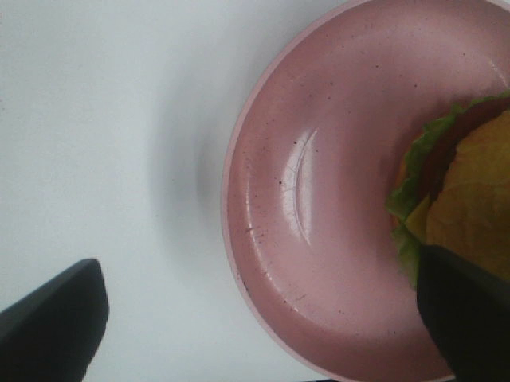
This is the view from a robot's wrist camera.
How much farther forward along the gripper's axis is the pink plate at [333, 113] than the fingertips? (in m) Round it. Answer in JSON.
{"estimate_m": 0.12}
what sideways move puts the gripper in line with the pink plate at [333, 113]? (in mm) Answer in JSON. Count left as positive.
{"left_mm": -39}
